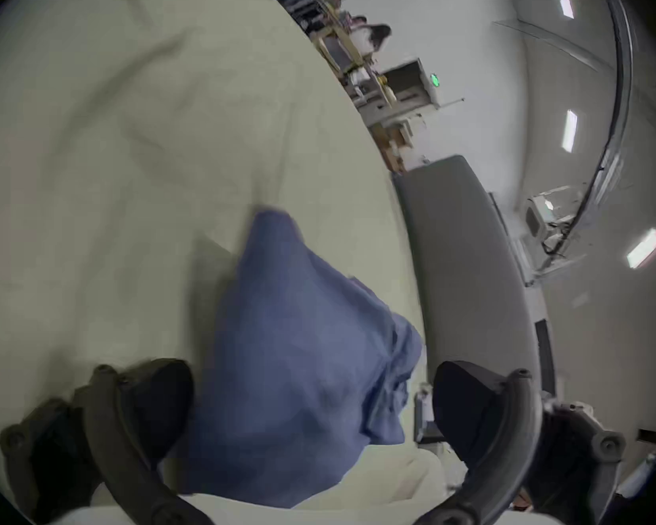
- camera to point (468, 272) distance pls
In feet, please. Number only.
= 3.0
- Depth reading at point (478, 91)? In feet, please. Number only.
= 13.6
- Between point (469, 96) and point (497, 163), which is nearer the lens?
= point (469, 96)
